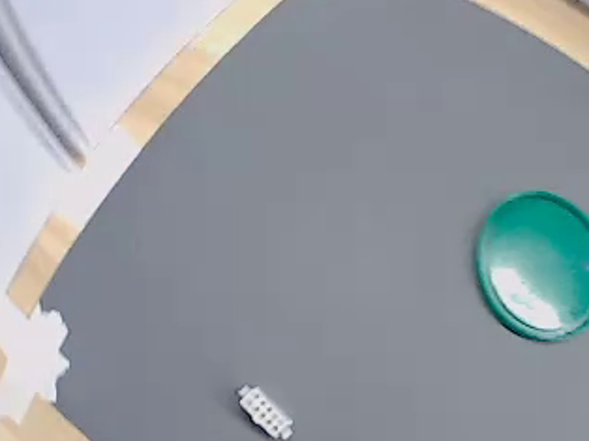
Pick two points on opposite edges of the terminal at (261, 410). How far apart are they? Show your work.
Physical size ~ 3.3 cm
Endpoints: (237, 388), (290, 437)
Size in the image = sqrt((290 - 237)**2 + (437 - 388)**2) = 72 px
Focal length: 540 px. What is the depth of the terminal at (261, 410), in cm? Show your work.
Depth = focal length * physical size / size in the image = 540 * 3.3 / 72 = 24.8 cm
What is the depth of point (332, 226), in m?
0.282
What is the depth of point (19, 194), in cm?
23.7
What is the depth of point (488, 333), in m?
0.268
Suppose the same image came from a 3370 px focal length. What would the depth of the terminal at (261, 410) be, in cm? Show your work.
Depth = focal length * physical size / size in the image = 3370 * 3.3 / 72 = 154.5 cm
